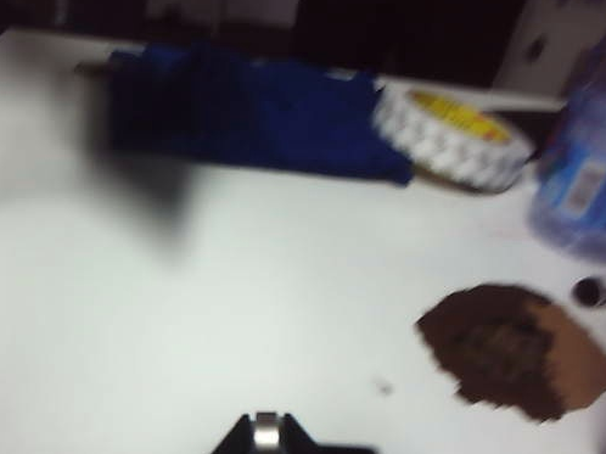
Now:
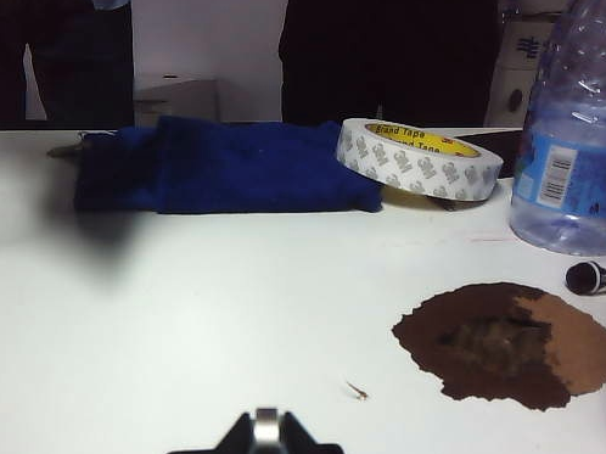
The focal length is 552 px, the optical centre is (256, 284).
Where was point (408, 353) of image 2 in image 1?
[428, 350]
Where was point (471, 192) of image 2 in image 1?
[497, 182]
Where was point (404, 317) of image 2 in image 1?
[426, 312]
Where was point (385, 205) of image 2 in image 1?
[413, 182]
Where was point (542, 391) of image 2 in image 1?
[541, 402]
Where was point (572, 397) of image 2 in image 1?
[565, 412]
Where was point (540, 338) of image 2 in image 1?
[541, 349]
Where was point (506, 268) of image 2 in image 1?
[521, 269]
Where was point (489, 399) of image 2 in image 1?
[497, 406]
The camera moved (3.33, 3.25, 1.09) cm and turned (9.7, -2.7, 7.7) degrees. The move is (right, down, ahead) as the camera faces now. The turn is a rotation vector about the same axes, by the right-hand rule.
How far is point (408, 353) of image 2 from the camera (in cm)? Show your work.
Same point in image 1: (428, 350)
Lens distortion: small
With the camera's turn undone = (428, 350) rotated by (-9.7, 2.7, -7.7) degrees = (477, 422)
Disparity in x = 477 - 408 = 69 px
Pixels from centre = 477 - 256 = 221 px
Depth = (focal length · move right - pixels from centre · move ahead) / disparity = (552 · 3.33 - 221 · 1.09) / 69 = (1838.16 - 240.89) / 69 = 1597.27 / 69 = 23.1 cm
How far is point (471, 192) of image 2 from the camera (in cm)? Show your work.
Same point in image 1: (497, 182)
Lens distortion: small
With the camera's turn undone = (497, 182) rotated by (-9.7, 2.7, -7.7) degrees = (513, 242)
Disparity in y = 242 - 192 = 50 px
Pixels from centre = 242 - 284 = -42 px
Depth = (focal length · move down - pixels from centre · move ahead) / disparity = (552 · 3.25 - (-42) · 1.09) / 50 = (1794 - (-45.78)) / 50 = 1839.78 / 50 = 36.8 cm
